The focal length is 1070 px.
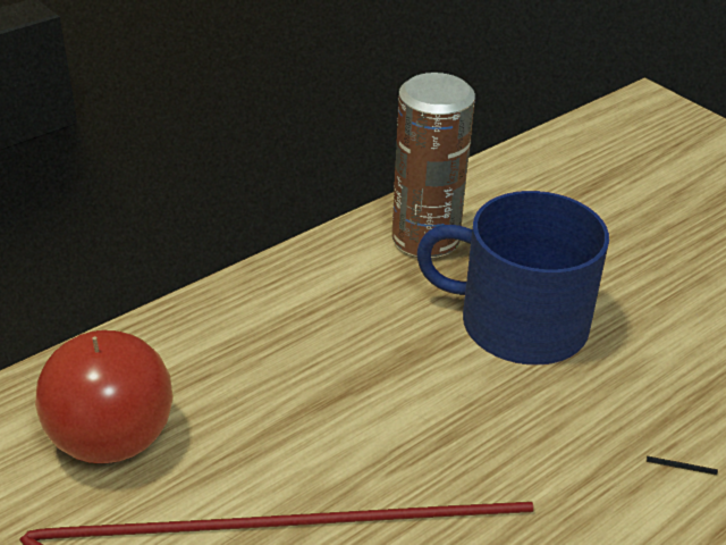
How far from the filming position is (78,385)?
610 millimetres

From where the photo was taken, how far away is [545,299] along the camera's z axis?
69.4 cm

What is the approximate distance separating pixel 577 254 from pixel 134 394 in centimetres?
32.7

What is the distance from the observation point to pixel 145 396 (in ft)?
2.039

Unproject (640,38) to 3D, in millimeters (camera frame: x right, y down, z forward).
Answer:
(644, -544, 2501)

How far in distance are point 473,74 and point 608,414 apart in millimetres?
1734

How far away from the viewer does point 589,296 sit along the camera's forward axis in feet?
2.330

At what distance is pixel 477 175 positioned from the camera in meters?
0.908

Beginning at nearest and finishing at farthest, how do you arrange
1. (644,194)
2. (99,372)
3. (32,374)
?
(99,372) → (32,374) → (644,194)

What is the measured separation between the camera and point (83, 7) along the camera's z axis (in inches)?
100.57

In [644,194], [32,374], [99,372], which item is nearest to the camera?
[99,372]

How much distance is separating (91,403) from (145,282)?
3.898 ft

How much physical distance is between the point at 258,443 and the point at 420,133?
0.791ft

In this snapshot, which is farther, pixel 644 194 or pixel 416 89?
pixel 644 194

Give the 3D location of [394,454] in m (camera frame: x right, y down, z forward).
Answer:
(0.019, 0.113, 0.667)

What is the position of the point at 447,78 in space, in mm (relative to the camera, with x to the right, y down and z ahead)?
(60, -137, 762)

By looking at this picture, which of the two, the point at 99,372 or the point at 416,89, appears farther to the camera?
the point at 416,89

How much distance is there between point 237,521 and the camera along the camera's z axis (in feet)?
2.023

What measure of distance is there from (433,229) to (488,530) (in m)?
0.212

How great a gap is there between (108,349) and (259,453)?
115mm

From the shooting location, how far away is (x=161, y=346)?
736 mm

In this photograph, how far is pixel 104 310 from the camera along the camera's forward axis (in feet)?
5.641
